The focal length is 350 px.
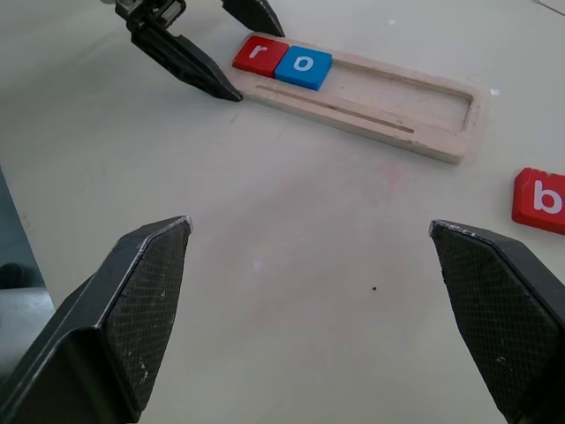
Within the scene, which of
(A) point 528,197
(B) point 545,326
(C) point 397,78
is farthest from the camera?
(C) point 397,78

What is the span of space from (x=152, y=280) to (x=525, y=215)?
190 millimetres

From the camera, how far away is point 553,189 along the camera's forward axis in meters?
0.186

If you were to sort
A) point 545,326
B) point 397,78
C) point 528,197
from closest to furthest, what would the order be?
1. point 545,326
2. point 528,197
3. point 397,78

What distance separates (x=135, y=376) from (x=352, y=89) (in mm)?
226

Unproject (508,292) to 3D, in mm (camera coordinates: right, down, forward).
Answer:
(45, 16, 68)

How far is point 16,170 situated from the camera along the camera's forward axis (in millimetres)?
237

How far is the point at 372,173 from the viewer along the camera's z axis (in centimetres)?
20.8

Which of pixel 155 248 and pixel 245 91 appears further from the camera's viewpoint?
pixel 245 91

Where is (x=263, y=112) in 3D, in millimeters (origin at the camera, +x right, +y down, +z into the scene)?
(-10, -67, 237)

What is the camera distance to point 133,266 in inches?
2.63

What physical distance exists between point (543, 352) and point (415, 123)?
0.185 metres

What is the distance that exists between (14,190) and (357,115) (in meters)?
0.234

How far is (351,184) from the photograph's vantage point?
0.206m

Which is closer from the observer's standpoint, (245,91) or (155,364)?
(155,364)

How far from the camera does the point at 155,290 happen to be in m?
0.075

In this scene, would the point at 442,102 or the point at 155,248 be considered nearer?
the point at 155,248

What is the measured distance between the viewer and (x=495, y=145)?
20.9 centimetres

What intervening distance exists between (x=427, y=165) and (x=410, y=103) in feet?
0.165

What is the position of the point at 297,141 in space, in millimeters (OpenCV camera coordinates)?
(13, -45, 224)

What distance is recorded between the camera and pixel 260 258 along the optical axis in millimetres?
187

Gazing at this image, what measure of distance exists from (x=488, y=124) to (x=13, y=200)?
310 mm

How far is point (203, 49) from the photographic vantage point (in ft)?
0.892
